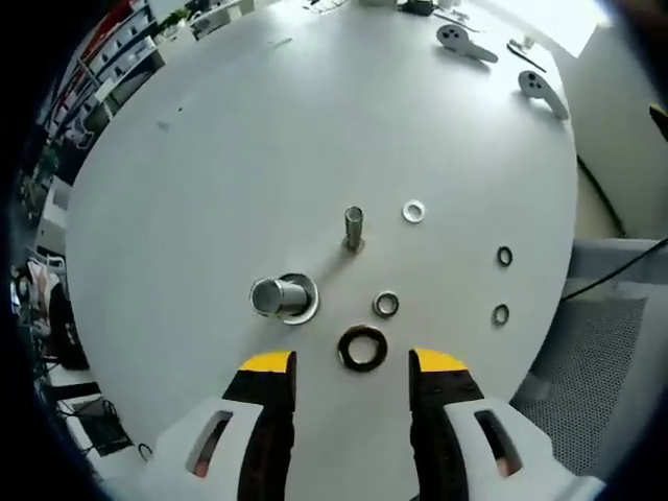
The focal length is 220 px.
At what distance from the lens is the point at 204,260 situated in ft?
0.56

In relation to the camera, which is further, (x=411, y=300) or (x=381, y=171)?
(x=381, y=171)

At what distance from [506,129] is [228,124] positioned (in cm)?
36.4

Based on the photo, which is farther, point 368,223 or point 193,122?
point 193,122

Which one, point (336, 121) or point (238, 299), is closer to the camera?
point (238, 299)

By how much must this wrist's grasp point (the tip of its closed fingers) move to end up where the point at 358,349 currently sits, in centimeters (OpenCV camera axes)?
(0.9, 1.9, 3.1)

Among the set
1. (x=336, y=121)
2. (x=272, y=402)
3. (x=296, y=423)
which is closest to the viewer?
(x=272, y=402)

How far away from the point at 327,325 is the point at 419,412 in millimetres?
104

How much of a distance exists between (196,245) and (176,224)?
0.04m

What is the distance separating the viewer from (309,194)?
18.3 cm

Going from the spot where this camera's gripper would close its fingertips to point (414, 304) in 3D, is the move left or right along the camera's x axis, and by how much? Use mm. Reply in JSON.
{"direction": "right", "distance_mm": 53}

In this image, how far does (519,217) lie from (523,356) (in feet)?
0.46

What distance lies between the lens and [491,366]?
148 millimetres

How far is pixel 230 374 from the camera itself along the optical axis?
150 mm

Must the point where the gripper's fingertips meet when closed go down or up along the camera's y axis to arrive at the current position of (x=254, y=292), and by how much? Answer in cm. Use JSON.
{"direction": "up", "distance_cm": 3.3}

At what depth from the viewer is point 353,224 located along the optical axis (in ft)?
0.39

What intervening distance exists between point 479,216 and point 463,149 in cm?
7.9

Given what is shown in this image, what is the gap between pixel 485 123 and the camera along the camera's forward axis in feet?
0.68

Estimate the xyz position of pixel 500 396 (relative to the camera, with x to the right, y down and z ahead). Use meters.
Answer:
(0.141, 0.131, 0.140)

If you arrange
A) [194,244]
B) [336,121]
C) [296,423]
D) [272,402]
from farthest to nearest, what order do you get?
[336,121] → [194,244] → [296,423] → [272,402]

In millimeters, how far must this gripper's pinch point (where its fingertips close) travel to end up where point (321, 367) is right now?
48

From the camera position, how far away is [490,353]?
150 millimetres

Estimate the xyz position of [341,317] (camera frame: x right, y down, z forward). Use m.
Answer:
(-0.006, 0.046, 0.161)

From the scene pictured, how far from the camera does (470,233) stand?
0.571 feet

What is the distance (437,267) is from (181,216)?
0.26 metres

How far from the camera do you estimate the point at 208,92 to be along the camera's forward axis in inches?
9.30

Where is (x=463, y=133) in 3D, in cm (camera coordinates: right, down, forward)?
(13.1, -14.1, 20.1)
